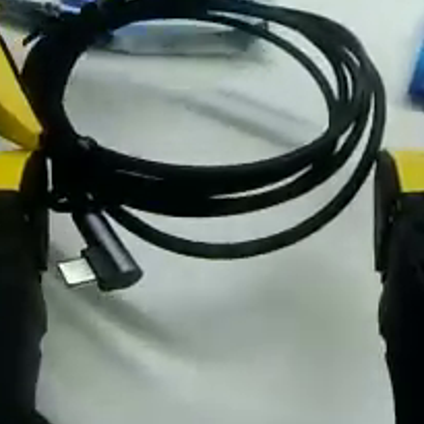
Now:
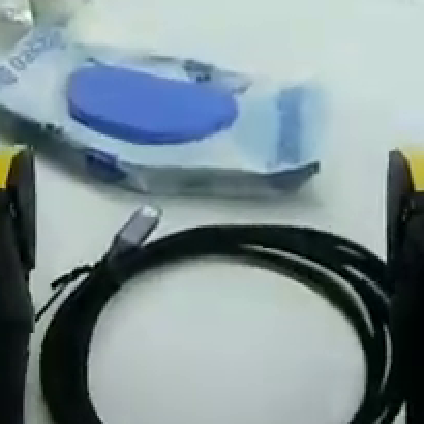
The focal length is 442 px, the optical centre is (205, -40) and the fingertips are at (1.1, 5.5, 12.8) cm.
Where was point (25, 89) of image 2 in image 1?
out of view
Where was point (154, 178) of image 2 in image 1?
[136, 39]
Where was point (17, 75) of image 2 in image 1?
out of view
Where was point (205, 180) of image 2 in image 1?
[178, 42]
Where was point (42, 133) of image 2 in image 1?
[41, 9]
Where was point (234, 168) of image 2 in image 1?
[201, 32]
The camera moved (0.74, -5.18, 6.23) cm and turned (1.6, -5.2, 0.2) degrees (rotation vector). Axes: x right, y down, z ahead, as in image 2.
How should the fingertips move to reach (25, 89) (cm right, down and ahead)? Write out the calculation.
In image 1: out of view, so can't triangulate
Estimated depth ≈ 25.5 cm
Right of the camera ≈ -11.4 cm
Down from the camera ≈ 8.2 cm
Offset = (right, down, depth) - fingertips = (-11.4, 8.2, 25.5) - (1.1, 5.5, 12.8) = (-12.5, 2.7, 12.7) cm
Between the fingers? no
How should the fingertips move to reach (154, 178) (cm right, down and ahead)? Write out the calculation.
In image 1: (136, 39)
Lens distortion: too large to triangulate
Estimated depth ≈ 19.4 cm
Right of the camera ≈ -2.5 cm
Down from the camera ≈ 10.6 cm
Offset = (right, down, depth) - fingertips = (-2.5, 10.6, 19.4) - (1.1, 5.5, 12.8) = (-3.6, 5.1, 6.6) cm
Between the fingers? no
